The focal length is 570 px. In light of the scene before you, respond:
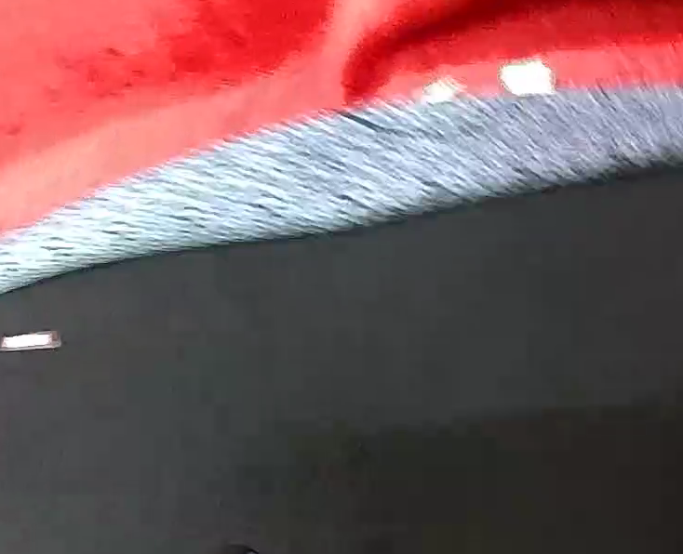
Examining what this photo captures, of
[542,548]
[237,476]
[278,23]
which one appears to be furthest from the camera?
[278,23]

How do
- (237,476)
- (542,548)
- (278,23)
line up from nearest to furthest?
(542,548), (237,476), (278,23)

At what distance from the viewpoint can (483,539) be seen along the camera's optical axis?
0.386ft

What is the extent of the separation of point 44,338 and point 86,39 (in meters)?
0.122

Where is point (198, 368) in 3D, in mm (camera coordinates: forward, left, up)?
(166, 43, -25)

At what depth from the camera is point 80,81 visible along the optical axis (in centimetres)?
23.2

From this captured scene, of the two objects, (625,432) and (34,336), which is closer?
(625,432)

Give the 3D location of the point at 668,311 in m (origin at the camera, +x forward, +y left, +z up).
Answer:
(0.125, -0.080, -0.007)

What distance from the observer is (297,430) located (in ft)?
0.488

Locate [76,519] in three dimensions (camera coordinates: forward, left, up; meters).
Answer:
(0.157, 0.089, -0.069)

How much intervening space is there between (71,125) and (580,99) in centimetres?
23.0

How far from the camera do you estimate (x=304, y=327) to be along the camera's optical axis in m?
0.160

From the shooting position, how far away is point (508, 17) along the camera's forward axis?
0.189m

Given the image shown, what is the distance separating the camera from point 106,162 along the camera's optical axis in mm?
251

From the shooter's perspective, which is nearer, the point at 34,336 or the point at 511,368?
the point at 511,368

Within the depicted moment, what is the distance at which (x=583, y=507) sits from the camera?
0.112 m

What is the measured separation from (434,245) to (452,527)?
0.075 m

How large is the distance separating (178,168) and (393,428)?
9.9cm

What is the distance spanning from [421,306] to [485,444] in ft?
0.134

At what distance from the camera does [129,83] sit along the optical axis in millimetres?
236

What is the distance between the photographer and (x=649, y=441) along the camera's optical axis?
0.369 ft

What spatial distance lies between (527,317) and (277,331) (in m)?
0.069

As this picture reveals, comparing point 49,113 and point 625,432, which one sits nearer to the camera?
point 625,432
